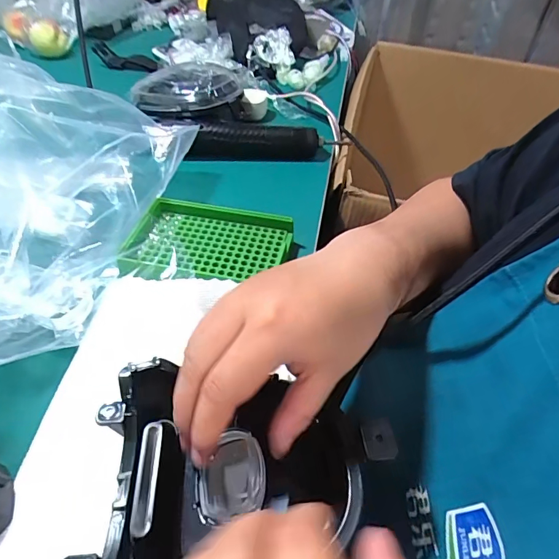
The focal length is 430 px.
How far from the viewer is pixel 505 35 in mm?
970

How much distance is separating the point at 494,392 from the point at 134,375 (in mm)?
198

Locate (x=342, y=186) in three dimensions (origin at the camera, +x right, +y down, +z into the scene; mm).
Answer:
(73, -108, 494)

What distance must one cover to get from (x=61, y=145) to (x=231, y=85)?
214 millimetres

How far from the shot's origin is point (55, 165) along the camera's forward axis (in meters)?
0.452

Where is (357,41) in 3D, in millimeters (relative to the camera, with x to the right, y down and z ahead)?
(141, -432, 776)

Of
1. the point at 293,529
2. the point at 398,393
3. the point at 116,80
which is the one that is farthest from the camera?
the point at 116,80

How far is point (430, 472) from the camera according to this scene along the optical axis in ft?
0.784

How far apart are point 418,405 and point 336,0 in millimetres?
935

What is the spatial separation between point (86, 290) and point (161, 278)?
0.058 m

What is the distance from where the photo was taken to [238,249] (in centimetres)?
38.6

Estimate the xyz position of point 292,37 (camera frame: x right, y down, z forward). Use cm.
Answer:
(2.1, -37.9, 67.1)

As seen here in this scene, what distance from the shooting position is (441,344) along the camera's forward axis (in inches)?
9.92

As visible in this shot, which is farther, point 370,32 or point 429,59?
point 370,32

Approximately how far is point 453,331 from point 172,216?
0.282 meters

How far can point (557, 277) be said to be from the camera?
20.4 cm

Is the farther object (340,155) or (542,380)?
(340,155)

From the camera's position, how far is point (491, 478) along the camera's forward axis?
20.8 cm

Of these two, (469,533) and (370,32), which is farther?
(370,32)

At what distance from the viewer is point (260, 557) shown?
0.132 meters

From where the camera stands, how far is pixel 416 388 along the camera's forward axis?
0.847 ft

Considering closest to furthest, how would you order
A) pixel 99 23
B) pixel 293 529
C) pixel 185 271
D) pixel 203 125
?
1. pixel 293 529
2. pixel 185 271
3. pixel 203 125
4. pixel 99 23

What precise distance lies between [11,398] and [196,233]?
0.196m
